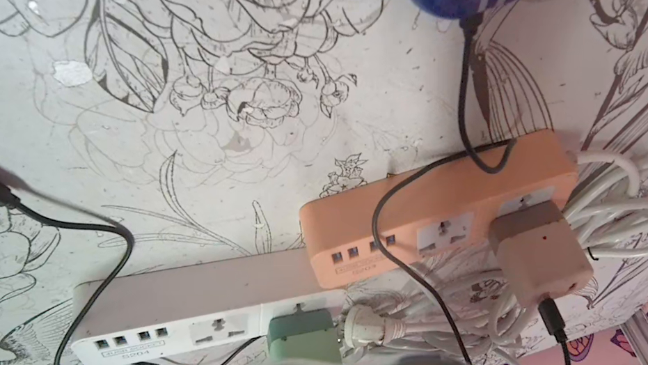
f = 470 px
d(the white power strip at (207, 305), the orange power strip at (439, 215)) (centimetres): 14.2
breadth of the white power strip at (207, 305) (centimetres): 5.2
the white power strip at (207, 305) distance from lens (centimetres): 27.2
